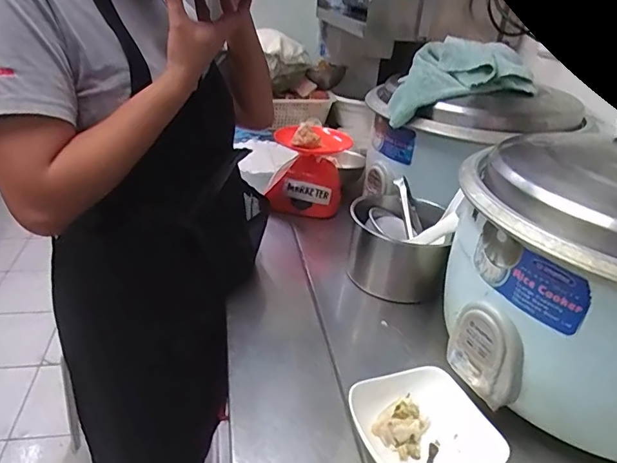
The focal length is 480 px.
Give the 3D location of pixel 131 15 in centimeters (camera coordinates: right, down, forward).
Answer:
(-24.1, -29.4, 65.6)

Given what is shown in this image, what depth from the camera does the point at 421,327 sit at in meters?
0.84

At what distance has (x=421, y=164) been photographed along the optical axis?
0.90 meters

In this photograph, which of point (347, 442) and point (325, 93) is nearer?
point (347, 442)

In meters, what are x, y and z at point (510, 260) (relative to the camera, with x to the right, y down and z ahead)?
(0.224, 0.032, 0.533)

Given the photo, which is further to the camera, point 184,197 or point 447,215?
point 447,215

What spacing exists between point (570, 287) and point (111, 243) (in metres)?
0.60

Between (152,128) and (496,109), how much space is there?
621 mm

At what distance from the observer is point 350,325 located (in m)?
0.90

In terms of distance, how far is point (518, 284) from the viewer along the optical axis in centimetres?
52.6

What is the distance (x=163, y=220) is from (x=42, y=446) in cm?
118.0

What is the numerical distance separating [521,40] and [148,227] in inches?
39.65

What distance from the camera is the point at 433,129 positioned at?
2.865 feet

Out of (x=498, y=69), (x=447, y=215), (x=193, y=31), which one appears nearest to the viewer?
(x=193, y=31)

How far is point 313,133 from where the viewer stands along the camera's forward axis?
102.8 cm

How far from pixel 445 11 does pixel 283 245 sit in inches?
28.01

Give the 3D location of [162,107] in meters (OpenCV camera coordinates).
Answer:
(-0.190, -0.162, 0.627)

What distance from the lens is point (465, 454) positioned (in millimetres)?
554

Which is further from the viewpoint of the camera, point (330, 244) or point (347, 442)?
point (330, 244)

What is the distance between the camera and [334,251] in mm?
1037

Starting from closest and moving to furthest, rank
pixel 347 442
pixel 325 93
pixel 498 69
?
pixel 347 442
pixel 498 69
pixel 325 93

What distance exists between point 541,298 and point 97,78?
1.936 ft

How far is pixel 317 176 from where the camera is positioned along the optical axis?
1069 mm
